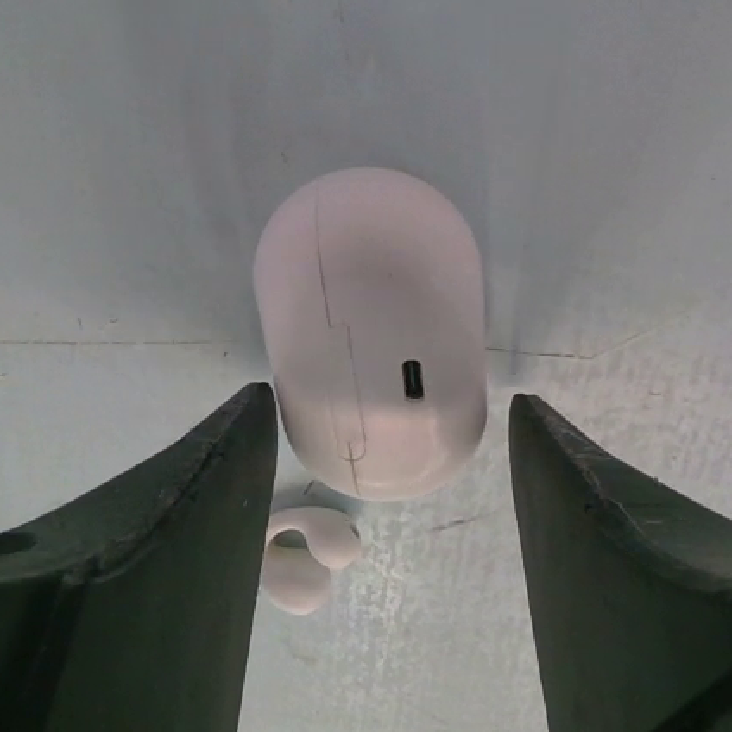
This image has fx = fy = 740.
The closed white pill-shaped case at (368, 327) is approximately 1.6 in in width.
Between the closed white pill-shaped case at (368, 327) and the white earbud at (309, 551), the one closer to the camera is the closed white pill-shaped case.
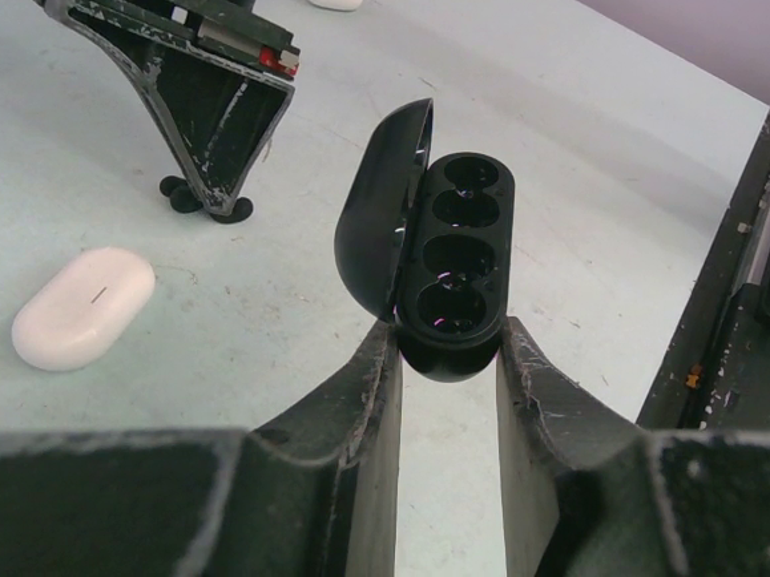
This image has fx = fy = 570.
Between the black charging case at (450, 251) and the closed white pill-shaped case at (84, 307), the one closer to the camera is the black charging case.
